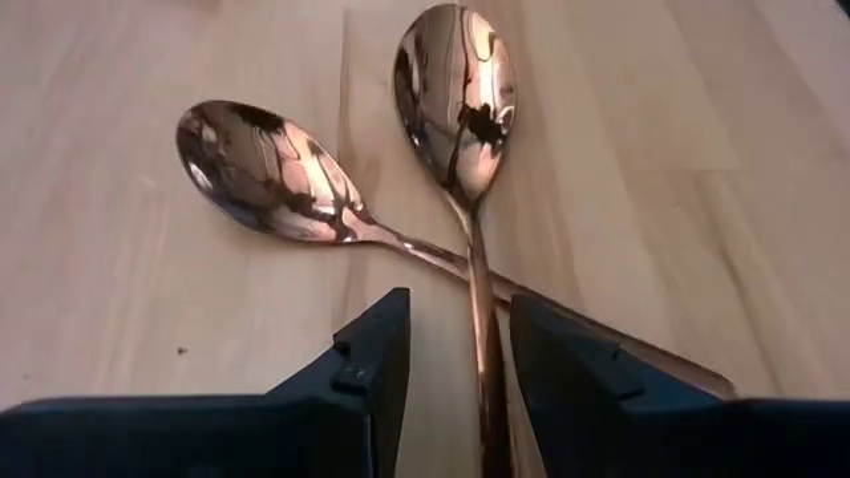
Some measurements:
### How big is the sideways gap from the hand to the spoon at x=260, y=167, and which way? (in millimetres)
53 millimetres left.

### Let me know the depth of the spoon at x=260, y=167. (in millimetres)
109 millimetres.

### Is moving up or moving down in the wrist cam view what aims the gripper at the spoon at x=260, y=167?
Up.

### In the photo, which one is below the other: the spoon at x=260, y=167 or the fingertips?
The fingertips.

